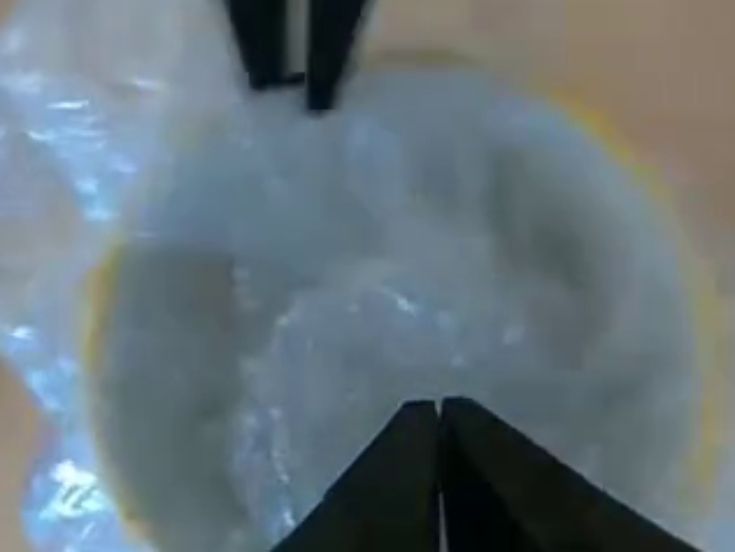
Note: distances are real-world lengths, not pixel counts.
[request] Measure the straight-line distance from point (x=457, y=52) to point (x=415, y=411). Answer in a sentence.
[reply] It's about 14.4 cm.
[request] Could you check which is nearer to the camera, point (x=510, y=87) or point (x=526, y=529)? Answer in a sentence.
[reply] Point (x=526, y=529) sits closer.
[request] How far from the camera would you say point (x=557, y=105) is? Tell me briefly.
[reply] Close to 20.8 cm.
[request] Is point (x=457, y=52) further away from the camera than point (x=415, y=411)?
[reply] Yes
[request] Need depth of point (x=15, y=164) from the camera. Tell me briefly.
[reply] Maybe 21.5 cm.
